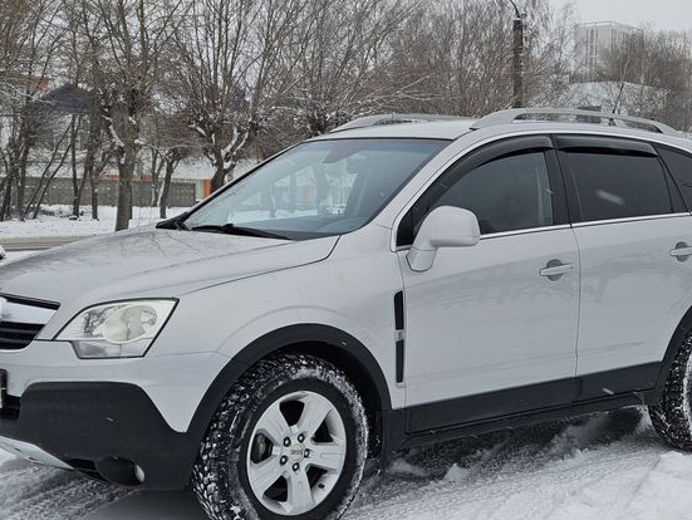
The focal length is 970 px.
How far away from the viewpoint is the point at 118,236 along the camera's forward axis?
4.67m

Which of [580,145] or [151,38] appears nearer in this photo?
[580,145]

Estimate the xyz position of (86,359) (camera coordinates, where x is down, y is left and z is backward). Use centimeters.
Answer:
(36, 94, -356)

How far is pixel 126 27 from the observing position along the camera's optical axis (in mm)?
18902

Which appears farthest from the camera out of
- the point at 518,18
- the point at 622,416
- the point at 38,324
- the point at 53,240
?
the point at 53,240

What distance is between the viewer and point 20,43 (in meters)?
20.6

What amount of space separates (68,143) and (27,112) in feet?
43.0

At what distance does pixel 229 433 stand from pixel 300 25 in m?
20.6

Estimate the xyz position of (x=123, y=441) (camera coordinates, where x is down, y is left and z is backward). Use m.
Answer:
(0.66, 0.81, -3.55)

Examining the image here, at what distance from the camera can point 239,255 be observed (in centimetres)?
392

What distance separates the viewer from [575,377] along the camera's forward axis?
15.5 feet

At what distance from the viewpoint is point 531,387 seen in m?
4.58

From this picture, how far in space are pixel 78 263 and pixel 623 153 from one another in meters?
2.93

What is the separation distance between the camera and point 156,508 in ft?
14.3

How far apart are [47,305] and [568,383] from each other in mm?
2463

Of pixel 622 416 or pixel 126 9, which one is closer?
pixel 622 416

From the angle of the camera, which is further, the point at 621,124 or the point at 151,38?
the point at 151,38

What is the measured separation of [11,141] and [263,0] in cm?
2362

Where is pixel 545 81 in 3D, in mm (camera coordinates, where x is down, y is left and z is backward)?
(-6433, -7178, -34896)

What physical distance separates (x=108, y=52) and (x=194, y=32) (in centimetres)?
216

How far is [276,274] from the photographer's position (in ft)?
12.7

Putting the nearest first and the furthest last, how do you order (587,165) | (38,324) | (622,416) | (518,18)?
1. (38,324)
2. (587,165)
3. (622,416)
4. (518,18)

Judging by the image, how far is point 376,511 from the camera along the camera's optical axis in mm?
4289
